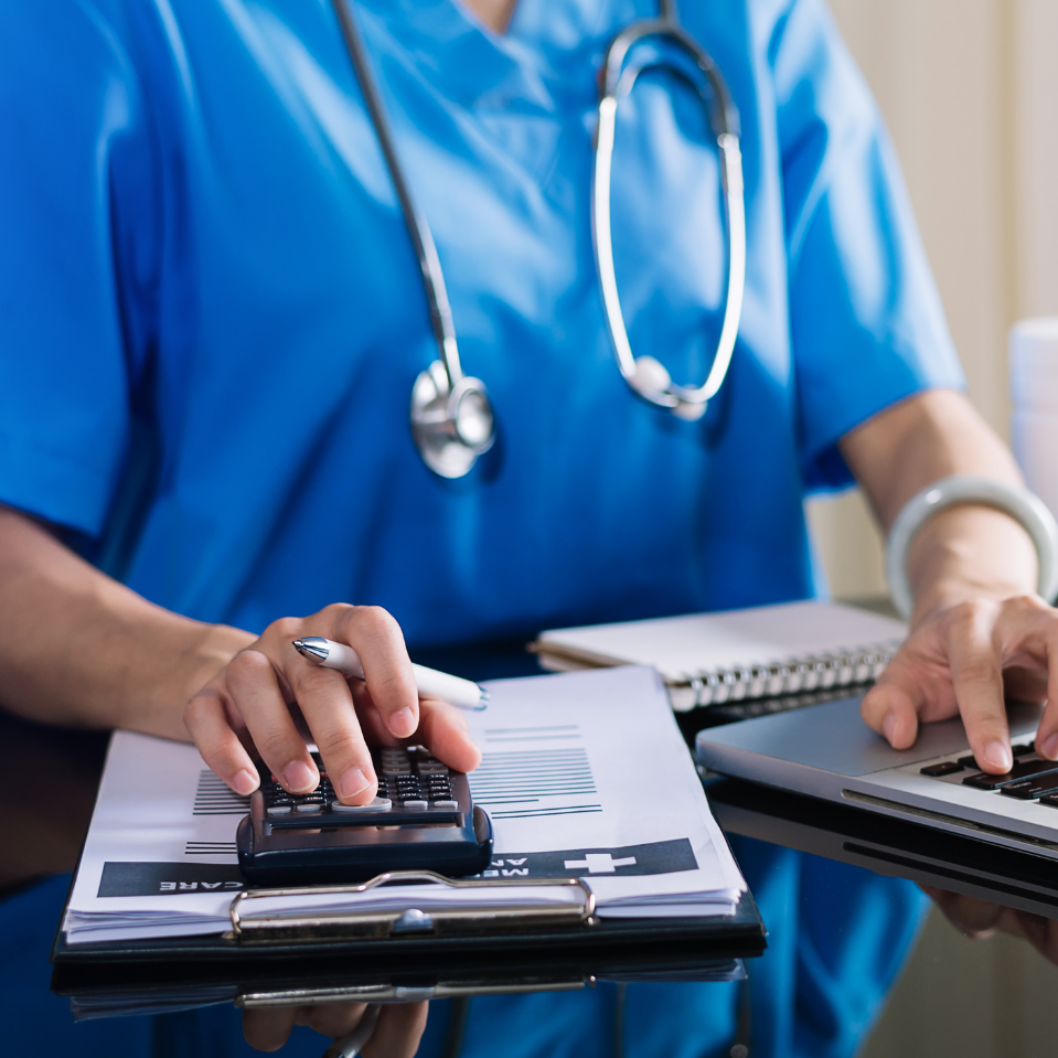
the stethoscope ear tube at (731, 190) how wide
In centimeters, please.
7.8
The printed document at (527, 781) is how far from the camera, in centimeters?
76.8
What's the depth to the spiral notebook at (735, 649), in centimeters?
97.0
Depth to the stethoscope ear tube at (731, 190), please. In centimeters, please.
116.5
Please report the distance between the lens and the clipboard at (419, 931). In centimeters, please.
65.3
